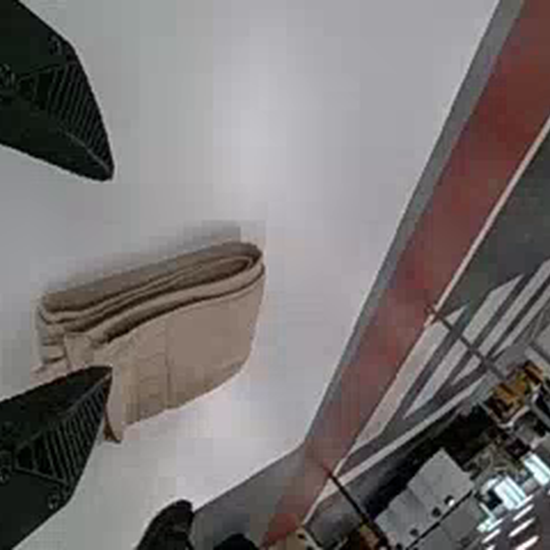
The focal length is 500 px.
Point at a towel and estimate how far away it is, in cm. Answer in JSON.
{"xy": [193, 344], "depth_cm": 48.5}
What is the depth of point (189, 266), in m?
0.430
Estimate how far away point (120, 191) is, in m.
0.350
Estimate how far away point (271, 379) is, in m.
0.733
